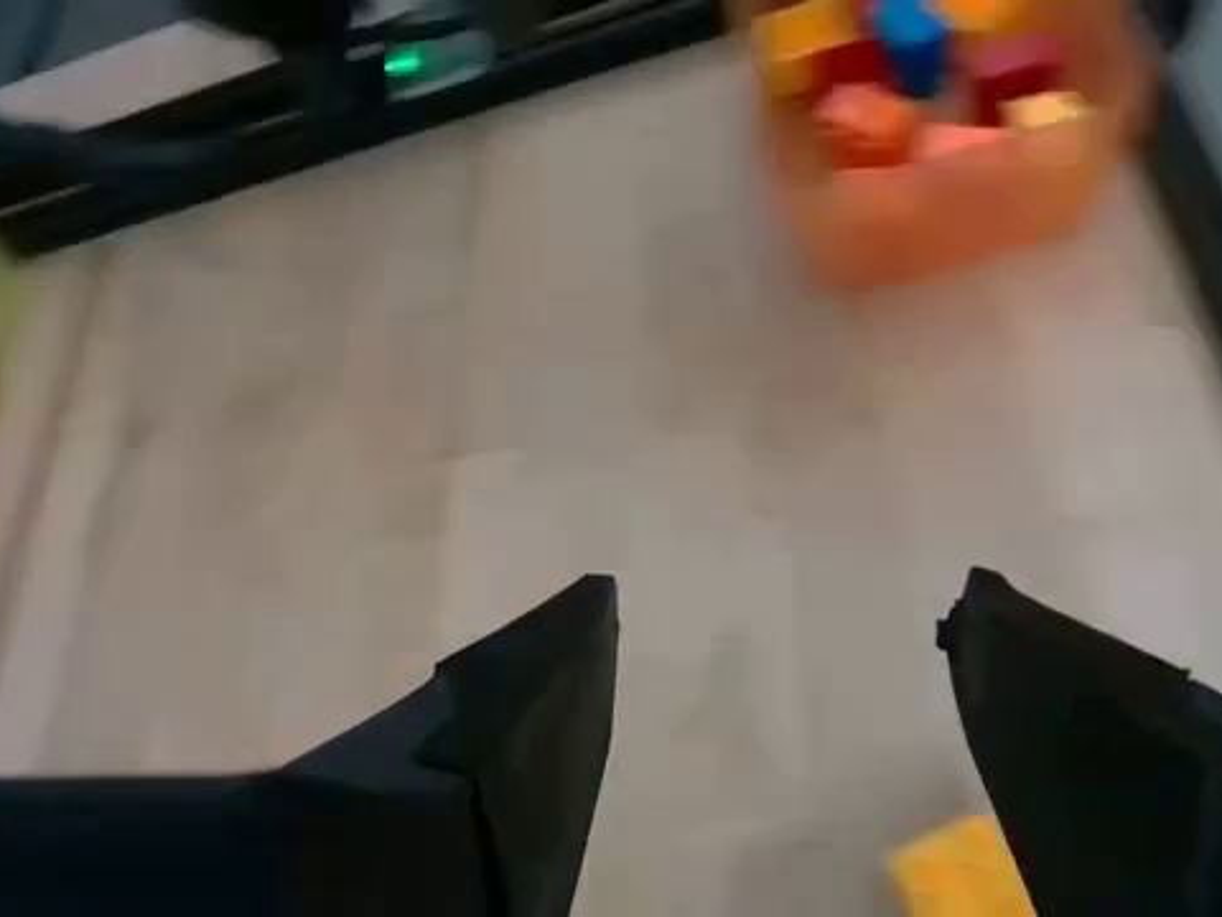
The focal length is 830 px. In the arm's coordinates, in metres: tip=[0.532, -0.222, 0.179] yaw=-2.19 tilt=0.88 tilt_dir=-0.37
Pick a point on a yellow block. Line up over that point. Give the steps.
Yellow block: pixel (955, 874)
Going straight down, the gripper lands at: (909, 772)
Gap right in the image ≈ 0.011 m
Gap up in the image ≈ -0.030 m
Image right, in the arm's axes = (cos(yaw), sin(yaw)) = (cos(-2.19), sin(-2.19)) = (-0.580, -0.814)
Image up, in the arm's axes = (-sin(yaw), cos(yaw)) = (0.814, -0.580)
Move = gap right × image right + gap up × image up = 0.011 × (-0.580, -0.814) + (-0.030) × (0.814, -0.580) = (-0.031, 0.008) m
Goal = tip + move = (0.532, -0.222) + (-0.031, 0.008) = (0.501, -0.214) m
Length of the move = √((-0.031)² + 0.008²) = 0.032 m
Lined up already (within 0.02 m)? 0.032 ≥ 0.02, so no
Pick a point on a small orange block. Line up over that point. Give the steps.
Small orange block: pixel (866, 118)
Going straight down, the gripper lands at: (909, 772)
Gap right in the image ≈ 0.013 m, ignoring height (the point only appears left of the landing spot because of the viewpoint)
Gap up in the image ≈ 0.238 m
Image right, in the arm's axes = (cos(yaw), sin(yaw)) = (cos(-2.19), sin(-2.19)) = (-0.580, -0.814)
Image up, in the arm's axes = (-sin(yaw), cos(yaw)) = (0.814, -0.580)
Move = gap right × image right + gap up × image up = 0.013 × (-0.580, -0.814) + 0.238 × (0.814, -0.580) = (0.186, -0.149) m
Goal = tip + move = (0.532, -0.222) + (0.186, -0.149) = (0.718, -0.371) m
Length of the move = √(0.186² + (-0.149)²) = 0.238 m
Lined up already (within 0.02 m)? 0.238 ≥ 0.02, so no
